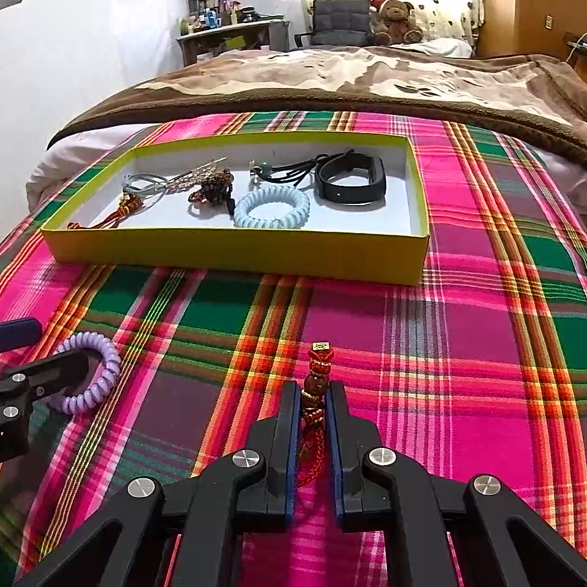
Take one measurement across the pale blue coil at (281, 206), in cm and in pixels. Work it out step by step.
Actual span ≈ 5.2 cm
Opposite edges: (235, 206), (310, 206)
Span in the image = 310 - 235 = 75 px
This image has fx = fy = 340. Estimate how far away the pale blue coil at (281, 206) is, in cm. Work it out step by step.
Distance from the camera = focal length · actual span / span in the image = 340 · 5.2 / 75 = 23.6 cm
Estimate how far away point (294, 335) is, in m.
0.163
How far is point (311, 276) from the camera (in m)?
0.188
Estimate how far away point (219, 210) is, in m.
0.239
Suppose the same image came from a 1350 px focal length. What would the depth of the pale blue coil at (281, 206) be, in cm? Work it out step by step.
Distance from the camera = focal length · actual span / span in the image = 1350 · 5.2 / 75 = 93.6 cm
